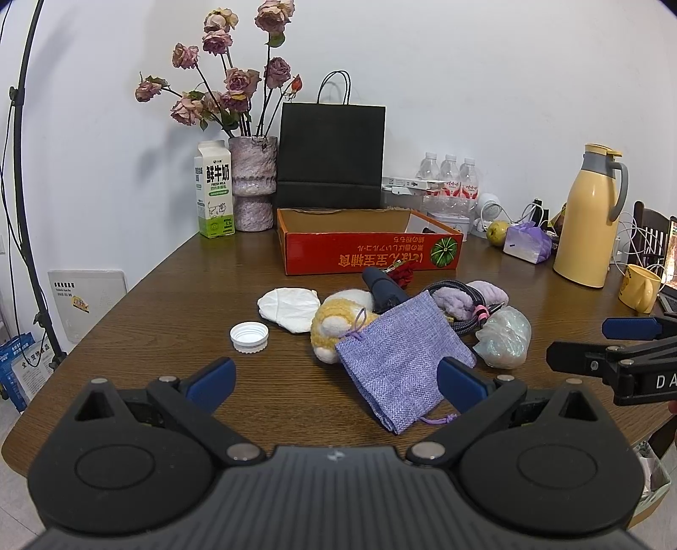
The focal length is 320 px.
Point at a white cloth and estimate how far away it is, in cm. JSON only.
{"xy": [292, 308], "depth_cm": 38.4}
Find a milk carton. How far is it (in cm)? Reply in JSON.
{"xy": [212, 163], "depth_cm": 65.1}
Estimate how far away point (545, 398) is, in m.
0.079
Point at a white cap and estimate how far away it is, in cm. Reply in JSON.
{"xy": [250, 336], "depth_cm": 31.7}
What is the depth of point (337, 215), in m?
0.718
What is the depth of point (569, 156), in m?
0.831
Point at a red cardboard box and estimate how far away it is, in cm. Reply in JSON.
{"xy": [323, 241], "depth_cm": 49.6}
